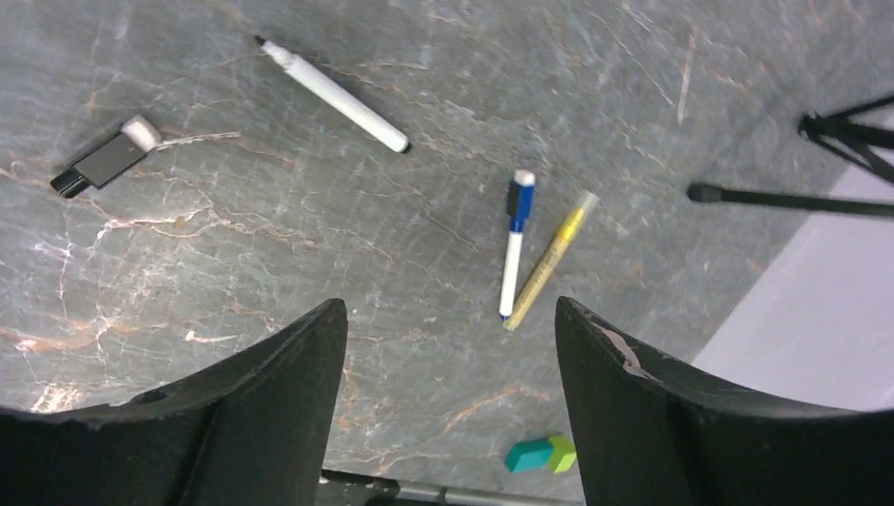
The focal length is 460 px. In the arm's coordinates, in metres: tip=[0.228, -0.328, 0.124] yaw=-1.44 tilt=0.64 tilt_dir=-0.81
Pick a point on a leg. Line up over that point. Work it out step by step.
Leg: pixel (791, 198)
Where the gripper would land: (331, 194)
Offset right in the image ≈ 0.344 m
Offset up in the image ≈ -0.052 m
Image right, in the arm's axes = (cos(yaw), sin(yaw)) = (cos(-1.44), sin(-1.44)) = (0.130, -0.991)
Image up, in the arm's axes = (-sin(yaw), cos(yaw)) = (0.991, 0.130)
Move = offset right × image right + offset up × image up = 0.344 × (0.130, -0.991) + (-0.052) × (0.991, 0.130) = (-0.007, -0.348) m
Target = tip + move = (0.228, -0.328) + (-0.007, -0.348) = (0.221, -0.676) m
Length of the move = √((-0.007)² + (-0.348)²) = 0.348 m
Lined up already (within 0.02 m)? 0.348 ≥ 0.02, so no
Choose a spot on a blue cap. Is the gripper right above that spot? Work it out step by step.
Blue cap: pixel (521, 207)
Where the gripper would land: (331, 194)
Offset right in the image ≈ 0.117 m
Offset up in the image ≈ -0.030 m
Image right, in the arm's axes = (cos(yaw), sin(yaw)) = (cos(-1.44), sin(-1.44)) = (0.130, -0.991)
Image up, in the arm's axes = (-sin(yaw), cos(yaw)) = (0.991, 0.130)
Move = offset right × image right + offset up × image up = 0.117 × (0.130, -0.991) + (-0.030) × (0.991, 0.130) = (-0.015, -0.120) m
Target = tip + move = (0.228, -0.328) + (-0.015, -0.120) = (0.213, -0.448) m
Length of the move = √((-0.015)² + (-0.120)²) = 0.121 m
Lined up (within 0.02 m)? 0.121 ≥ 0.02, so no
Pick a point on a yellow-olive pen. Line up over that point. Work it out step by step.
Yellow-olive pen: pixel (549, 257)
Where the gripper would land: (331, 194)
Offset right in the image ≈ 0.151 m
Offset up in the image ≈ -0.079 m
Image right, in the arm's axes = (cos(yaw), sin(yaw)) = (cos(-1.44), sin(-1.44)) = (0.130, -0.991)
Image up, in the arm's axes = (-sin(yaw), cos(yaw)) = (0.991, 0.130)
Move = offset right × image right + offset up × image up = 0.151 × (0.130, -0.991) + (-0.079) × (0.991, 0.130) = (-0.059, -0.160) m
Target = tip + move = (0.228, -0.328) + (-0.059, -0.160) = (0.169, -0.488) m
Length of the move = √((-0.059)² + (-0.160)²) = 0.171 m
Lined up already (within 0.02 m)? 0.171 ≥ 0.02, so no
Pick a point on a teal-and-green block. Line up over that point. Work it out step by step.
Teal-and-green block: pixel (539, 452)
Where the gripper would land: (331, 194)
Offset right in the image ≈ 0.165 m
Offset up in the image ≈ -0.309 m
Image right, in the arm's axes = (cos(yaw), sin(yaw)) = (cos(-1.44), sin(-1.44)) = (0.130, -0.991)
Image up, in the arm's axes = (-sin(yaw), cos(yaw)) = (0.991, 0.130)
Move = offset right × image right + offset up × image up = 0.165 × (0.130, -0.991) + (-0.309) × (0.991, 0.130) = (-0.285, -0.204) m
Target = tip + move = (0.228, -0.328) + (-0.285, -0.204) = (-0.057, -0.532) m
Length of the move = √((-0.285)² + (-0.204)²) = 0.350 m
Lined up already (within 0.02 m)? 0.350 ≥ 0.02, so no
